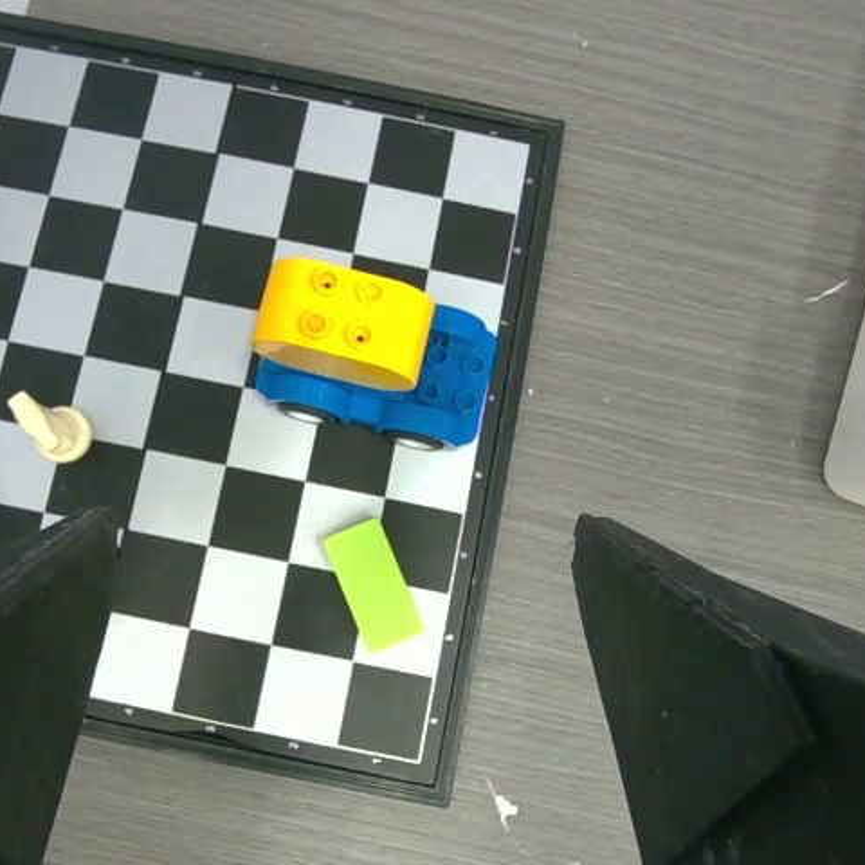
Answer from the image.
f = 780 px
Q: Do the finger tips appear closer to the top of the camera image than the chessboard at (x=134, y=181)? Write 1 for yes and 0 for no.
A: 0.
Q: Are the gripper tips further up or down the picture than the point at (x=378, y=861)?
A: In the picture, the gripper tips appear further up.
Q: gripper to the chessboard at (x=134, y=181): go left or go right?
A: Confirmed: left.
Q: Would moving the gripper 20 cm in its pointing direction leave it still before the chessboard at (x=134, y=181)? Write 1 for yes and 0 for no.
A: 1
